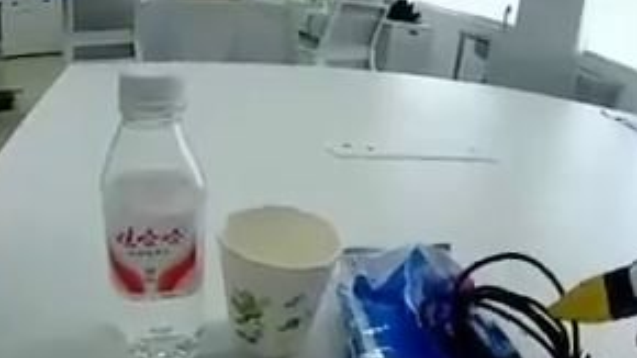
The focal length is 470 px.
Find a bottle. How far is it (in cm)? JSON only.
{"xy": [154, 183], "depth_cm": 21.4}
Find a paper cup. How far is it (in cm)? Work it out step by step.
Position in the image: (291, 275)
Edge pixels: (225, 283), (326, 283)
Size in pixels = 326 − 225 = 101 px
Actual size ≈ 5.8 cm
Depth = focal length × actual size / size in pixels = 470 × 5.8 / 101 = 27.0 cm
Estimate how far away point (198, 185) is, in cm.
23.0
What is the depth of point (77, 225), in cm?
40.4
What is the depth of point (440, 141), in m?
0.727
